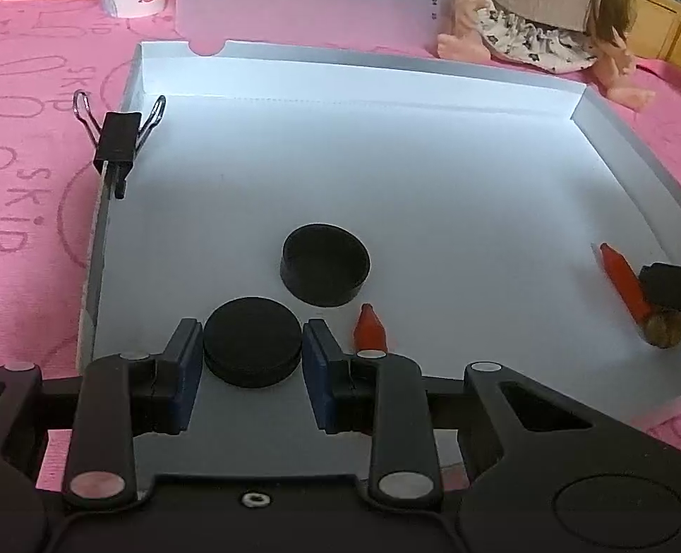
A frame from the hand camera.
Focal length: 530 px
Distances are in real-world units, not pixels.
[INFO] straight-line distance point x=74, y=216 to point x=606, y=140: 32 cm.
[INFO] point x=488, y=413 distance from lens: 8 cm.
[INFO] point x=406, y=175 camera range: 26 cm.
